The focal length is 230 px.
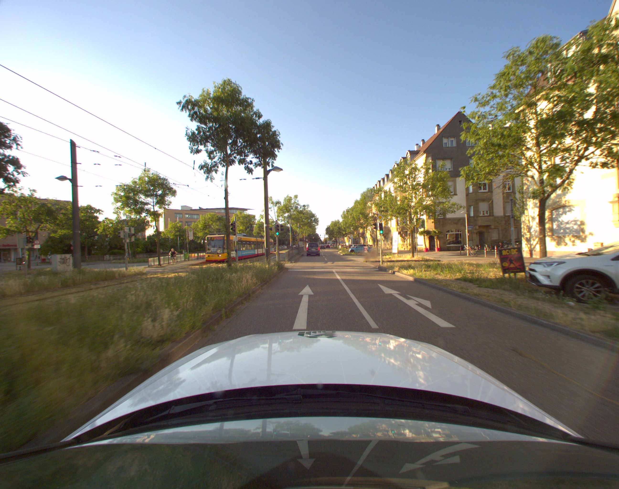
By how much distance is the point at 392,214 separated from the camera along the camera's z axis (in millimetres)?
19427

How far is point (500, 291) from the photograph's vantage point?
6.82m

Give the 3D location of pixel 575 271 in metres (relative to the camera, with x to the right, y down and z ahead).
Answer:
(6.77, 0.72, 6.00)

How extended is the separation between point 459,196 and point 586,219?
70.3 feet

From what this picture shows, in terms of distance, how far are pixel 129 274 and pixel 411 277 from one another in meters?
16.7

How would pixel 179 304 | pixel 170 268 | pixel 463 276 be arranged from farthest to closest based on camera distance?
1. pixel 170 268
2. pixel 463 276
3. pixel 179 304

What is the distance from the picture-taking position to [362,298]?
21.9 feet

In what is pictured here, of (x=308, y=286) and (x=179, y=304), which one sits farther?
(x=308, y=286)

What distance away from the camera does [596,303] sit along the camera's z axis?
4.94m

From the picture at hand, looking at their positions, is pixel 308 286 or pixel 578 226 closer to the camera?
pixel 308 286

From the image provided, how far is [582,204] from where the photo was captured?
14.9 metres

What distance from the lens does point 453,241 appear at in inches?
1619

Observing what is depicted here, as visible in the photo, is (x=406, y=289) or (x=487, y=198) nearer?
(x=406, y=289)

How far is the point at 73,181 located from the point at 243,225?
30.8 m

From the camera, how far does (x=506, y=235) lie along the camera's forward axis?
34738 millimetres

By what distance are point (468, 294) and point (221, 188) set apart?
363 inches

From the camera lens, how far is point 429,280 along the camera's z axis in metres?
8.93

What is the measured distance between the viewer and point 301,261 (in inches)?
873

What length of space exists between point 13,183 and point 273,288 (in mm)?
12457

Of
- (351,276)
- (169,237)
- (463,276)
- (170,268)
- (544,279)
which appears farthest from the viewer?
(169,237)

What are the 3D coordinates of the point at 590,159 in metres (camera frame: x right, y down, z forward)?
(8.90, -2.64, 7.45)

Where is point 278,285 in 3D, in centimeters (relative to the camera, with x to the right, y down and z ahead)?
(-139, 162, 905)

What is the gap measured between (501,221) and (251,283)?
40.9 meters
